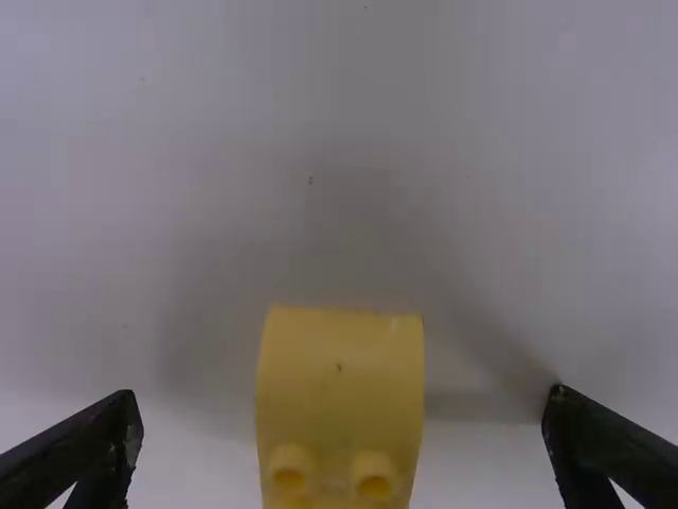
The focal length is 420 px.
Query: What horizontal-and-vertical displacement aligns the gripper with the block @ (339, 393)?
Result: Left 0.1 centimetres and up 1.7 centimetres
